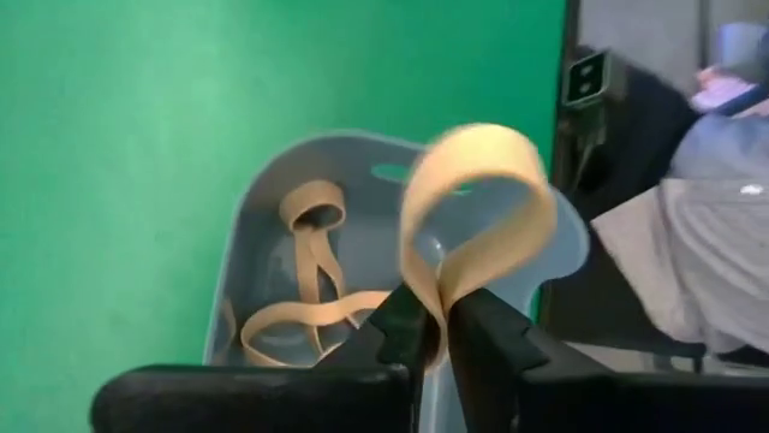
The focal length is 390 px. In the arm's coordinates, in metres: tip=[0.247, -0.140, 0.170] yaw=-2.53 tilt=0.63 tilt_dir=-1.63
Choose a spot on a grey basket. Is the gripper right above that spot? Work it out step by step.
Grey basket: at (364, 235)
Spot straight below the gripper: (299, 280)
Error right in the picture ≈ 0.045 m
Error up in the picture ≈ 0.032 m
Picture right, in the arm's axes = (cos(yaw), sin(yaw)) = (cos(-2.53), sin(-2.53)) = (-0.819, -0.574)
Picture up, in the arm's axes = (-sin(yaw), cos(yaw)) = (0.574, -0.819)
Move = error right × picture right + error up × picture up = 0.045 × (-0.819, -0.574) + 0.032 × (0.574, -0.819) = (-0.018, -0.052) m
Goal = tip + move = (0.247, -0.140) + (-0.018, -0.052) = (0.229, -0.192) m
Length of the move = √((-0.018)² + (-0.052)²) = 0.055 m
Lined up (within 0.02 m)? 0.055 ≥ 0.02, so no
